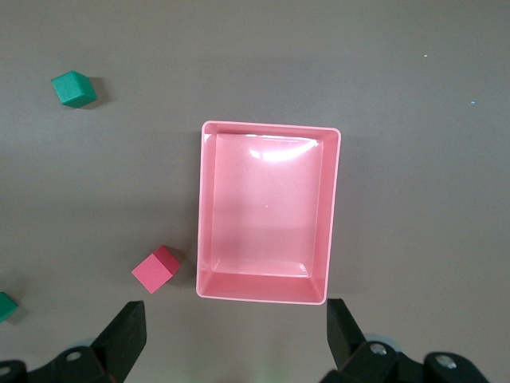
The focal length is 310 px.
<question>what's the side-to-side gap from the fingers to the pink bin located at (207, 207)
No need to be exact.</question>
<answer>Left 81 millimetres</answer>
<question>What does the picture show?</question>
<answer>A view from above of an empty pink tray on a plain grey surface, with a few green and pink blocks to its left and two black gripper fingers at the bottom edge.</answer>
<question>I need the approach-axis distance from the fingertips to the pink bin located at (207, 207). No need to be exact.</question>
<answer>439 millimetres</answer>
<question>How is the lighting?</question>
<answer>The lighting is soft and rather dim, with a bright glare inside the tray.</answer>
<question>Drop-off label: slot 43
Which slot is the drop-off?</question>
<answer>Slot 43</answer>
